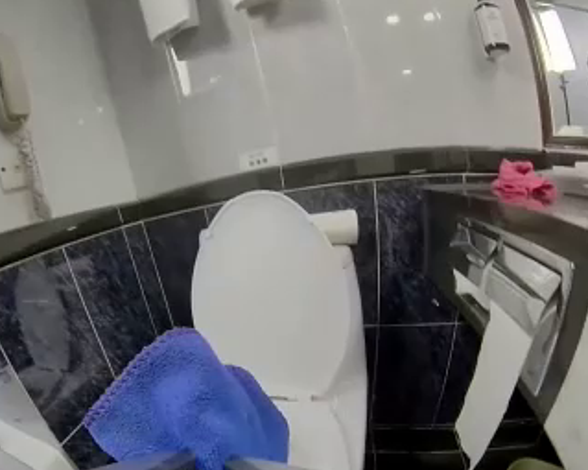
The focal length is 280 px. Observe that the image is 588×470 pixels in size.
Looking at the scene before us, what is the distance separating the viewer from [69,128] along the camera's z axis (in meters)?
0.570

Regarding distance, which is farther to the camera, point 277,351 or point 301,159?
point 301,159

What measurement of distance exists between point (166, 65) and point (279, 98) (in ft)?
1.103

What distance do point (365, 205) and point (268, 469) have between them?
72.0cm

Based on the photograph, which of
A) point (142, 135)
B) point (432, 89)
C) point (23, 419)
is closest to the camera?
point (23, 419)

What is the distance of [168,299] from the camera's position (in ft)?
2.876

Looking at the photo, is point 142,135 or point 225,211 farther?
point 142,135

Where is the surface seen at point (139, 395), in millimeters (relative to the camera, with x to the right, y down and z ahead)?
(-64, 67, 92)

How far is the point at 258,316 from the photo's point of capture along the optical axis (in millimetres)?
585

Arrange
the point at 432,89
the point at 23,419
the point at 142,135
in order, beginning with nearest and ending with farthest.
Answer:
the point at 23,419 → the point at 432,89 → the point at 142,135

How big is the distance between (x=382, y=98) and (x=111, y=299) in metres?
0.858

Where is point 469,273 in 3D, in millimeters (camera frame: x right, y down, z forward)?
(323, 55, 502)

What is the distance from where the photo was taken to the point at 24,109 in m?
0.395

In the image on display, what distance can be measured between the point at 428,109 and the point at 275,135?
0.379 metres

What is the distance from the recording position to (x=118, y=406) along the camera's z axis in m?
0.088

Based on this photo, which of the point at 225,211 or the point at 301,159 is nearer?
the point at 225,211

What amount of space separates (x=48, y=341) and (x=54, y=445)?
0.254 metres

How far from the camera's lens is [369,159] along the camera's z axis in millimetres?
731

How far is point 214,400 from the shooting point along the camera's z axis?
0.306 ft

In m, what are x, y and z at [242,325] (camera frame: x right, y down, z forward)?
(-0.109, 0.198, 0.588)

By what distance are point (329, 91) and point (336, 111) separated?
53mm

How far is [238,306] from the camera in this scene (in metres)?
0.592

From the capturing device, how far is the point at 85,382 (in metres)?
0.467
